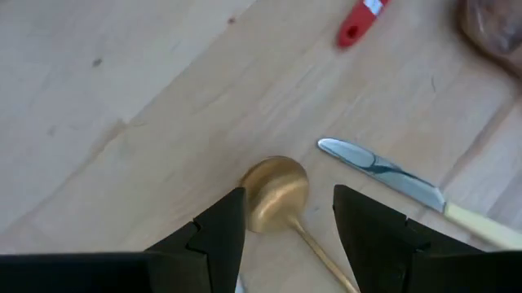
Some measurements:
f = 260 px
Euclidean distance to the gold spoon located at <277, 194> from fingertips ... 45 mm.
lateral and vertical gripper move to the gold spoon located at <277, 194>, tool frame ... Left: 2 mm / down: 22 mm.
